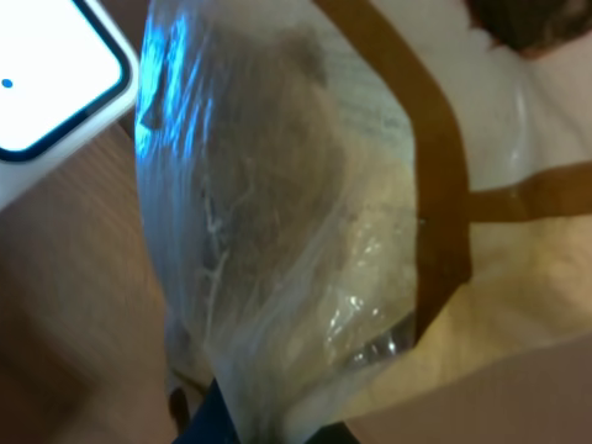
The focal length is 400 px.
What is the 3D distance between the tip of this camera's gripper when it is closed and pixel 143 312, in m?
0.222

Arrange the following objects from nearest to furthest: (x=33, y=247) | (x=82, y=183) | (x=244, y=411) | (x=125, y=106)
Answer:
(x=244, y=411) < (x=125, y=106) < (x=33, y=247) < (x=82, y=183)

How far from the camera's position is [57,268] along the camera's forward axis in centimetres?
24.5

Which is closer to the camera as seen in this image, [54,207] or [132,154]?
[54,207]

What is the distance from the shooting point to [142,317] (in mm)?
285

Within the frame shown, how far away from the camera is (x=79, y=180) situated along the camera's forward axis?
26.9 cm

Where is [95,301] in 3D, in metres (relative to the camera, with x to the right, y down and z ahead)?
(-0.134, 0.053, 0.260)

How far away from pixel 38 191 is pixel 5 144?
7.7cm

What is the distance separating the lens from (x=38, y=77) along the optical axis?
185 mm

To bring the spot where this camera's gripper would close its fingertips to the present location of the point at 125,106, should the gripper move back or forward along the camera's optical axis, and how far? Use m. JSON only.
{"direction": "forward", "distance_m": 0.122}

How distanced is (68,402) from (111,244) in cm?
10.3

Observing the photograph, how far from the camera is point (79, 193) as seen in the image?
10.53 inches

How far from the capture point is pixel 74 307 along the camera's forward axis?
24.9 cm

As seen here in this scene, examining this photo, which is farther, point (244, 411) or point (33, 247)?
point (33, 247)

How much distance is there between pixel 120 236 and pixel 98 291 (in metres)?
0.043

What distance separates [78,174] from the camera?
0.270 meters

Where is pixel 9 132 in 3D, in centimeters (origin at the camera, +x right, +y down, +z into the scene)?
(-13.3, -4.1, 17.8)

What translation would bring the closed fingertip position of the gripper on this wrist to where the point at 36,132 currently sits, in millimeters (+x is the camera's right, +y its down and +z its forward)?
(-120, -77, 91)

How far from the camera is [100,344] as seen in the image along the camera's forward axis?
25.6 cm

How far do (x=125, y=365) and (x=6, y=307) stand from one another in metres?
0.084

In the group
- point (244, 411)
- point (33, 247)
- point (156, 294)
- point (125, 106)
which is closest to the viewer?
point (244, 411)

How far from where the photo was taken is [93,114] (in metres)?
0.204

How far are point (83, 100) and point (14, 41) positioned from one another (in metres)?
0.037

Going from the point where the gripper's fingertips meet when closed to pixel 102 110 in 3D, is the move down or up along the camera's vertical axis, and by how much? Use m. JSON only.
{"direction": "up", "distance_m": 0.094}

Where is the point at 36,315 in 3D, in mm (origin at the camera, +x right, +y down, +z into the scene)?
(-155, 55, 230)

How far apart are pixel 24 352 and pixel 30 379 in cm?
1.6

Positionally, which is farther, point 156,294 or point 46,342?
point 156,294
